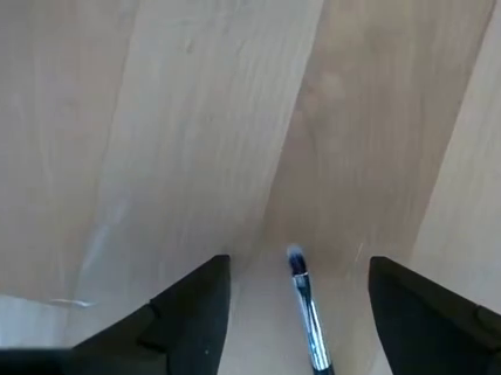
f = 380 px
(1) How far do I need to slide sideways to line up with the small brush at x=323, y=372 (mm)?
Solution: right by 7
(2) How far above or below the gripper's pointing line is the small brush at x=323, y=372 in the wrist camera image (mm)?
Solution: down by 34
